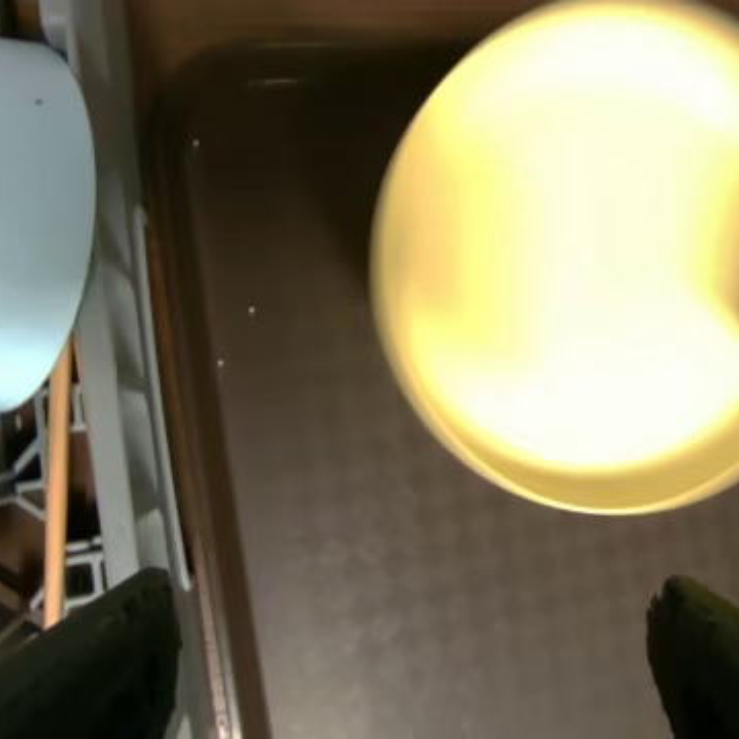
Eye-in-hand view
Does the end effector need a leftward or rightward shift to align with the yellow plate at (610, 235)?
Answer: Right
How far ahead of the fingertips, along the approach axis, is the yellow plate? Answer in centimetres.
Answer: About 18.7 cm
